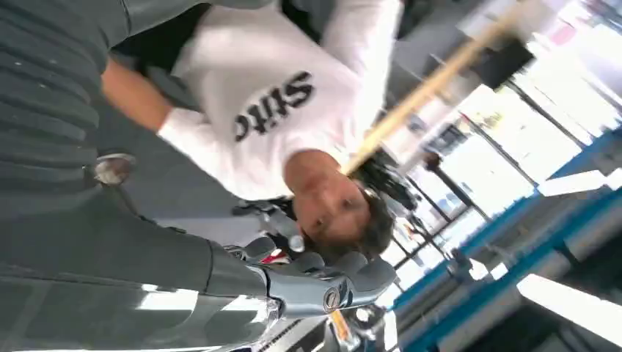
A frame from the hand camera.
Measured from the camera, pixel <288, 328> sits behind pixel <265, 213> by 4.6 m.
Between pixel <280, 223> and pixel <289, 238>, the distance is 0.1 m.
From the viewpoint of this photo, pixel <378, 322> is 1.7 m away.
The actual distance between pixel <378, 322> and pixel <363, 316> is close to 0.1 m.
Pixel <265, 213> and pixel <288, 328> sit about 5.4 m from each other.
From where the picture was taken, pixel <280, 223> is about 1.7 m away.
